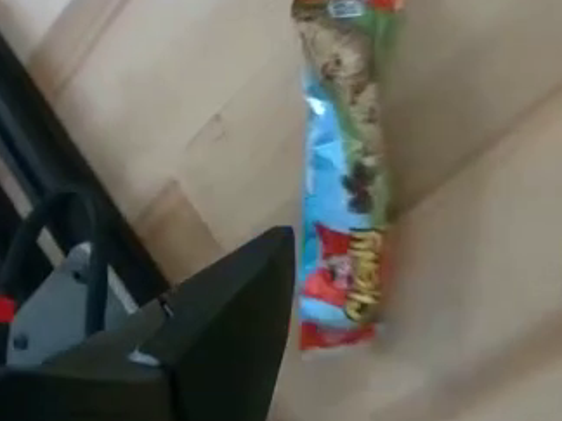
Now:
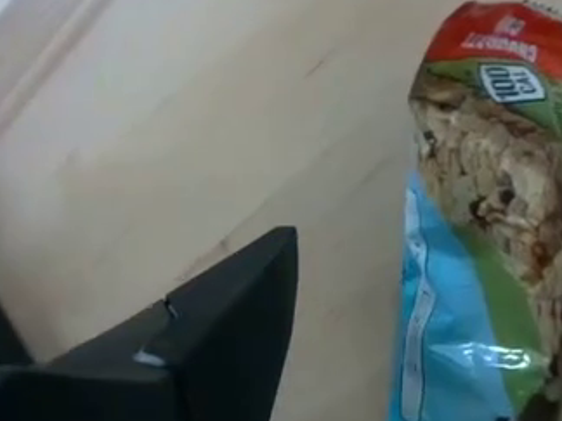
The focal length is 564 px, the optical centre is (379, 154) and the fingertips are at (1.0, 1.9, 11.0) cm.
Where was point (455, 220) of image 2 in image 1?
[319, 79]
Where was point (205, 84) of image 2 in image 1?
[202, 24]
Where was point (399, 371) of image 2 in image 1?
[305, 167]
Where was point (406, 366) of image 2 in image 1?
[307, 164]
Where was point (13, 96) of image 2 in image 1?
[89, 38]
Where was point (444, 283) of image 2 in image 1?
[318, 112]
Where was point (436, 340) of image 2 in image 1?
[318, 144]
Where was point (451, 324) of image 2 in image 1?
[323, 135]
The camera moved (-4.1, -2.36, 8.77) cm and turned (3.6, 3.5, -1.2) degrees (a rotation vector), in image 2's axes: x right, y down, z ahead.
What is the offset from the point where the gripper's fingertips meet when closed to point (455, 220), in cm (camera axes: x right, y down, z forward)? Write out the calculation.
In image 1: (319, 79)
Lens distortion: small
Corrected for the turn = (319, 79) rotated by (-3.6, -3.5, 1.2) degrees = (286, 113)
Disparity in x = 286 - 455 = -169 px
Pixels from centre = 286 - 379 = -93 px
Depth = (focal length · move right - pixels from centre · move ahead) / disparity = (564 · (-4.1) - (-93) · 8.77) / (-169) = (-2312.4 - (-815.61)) / (-169) = -1496.79 / (-169) = 8.9 cm
Right of the camera = (x - centre x) · depth / focal length = (455 - 379) · 8.9 / 564 = 1.2 cm
Down from the camera = (y - centre y) · depth / focal length = (220 - 154) · 8.9 / 564 = 1.0 cm
From the fingertips = (right, down, depth) - fingertips = (1.2, 1.0, 8.9) - (1.0, 1.9, 11.0) = (0.2, -0.9, -2.1) cm
Between the fingers? maybe
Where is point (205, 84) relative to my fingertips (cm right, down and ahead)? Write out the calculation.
In image 1: (202, 24)
Lens distortion: small
Corrected for the turn = (202, 24) rotated by (-3.6, -3.5, 1.2) degrees = (168, 54)
Disparity in x = 168 - 205 = -37 px
Pixels from centre = 168 - 379 = -211 px
Depth = (focal length · move right - pixels from centre · move ahead) / disparity = (564 · (-4.1) - (-211) · 8.77) / (-37) = (-2312.4 - (-1850.47)) / (-37) = -461.93 / (-37) = 12.5 cm
Right of the camera = (x - centre x) · depth / focal length = (205 - 379) · 12.5 / 564 = -3.9 cm
Down from the camera = (y - centre y) · depth / focal length = (84 - 154) · 12.5 / 564 = -1.6 cm
From the fingertips = (right, down, depth) - fingertips = (-3.9, -1.6, 12.5) - (1.0, 1.9, 11.0) = (-4.9, -3.5, 1.5) cm
Between the fingers? no
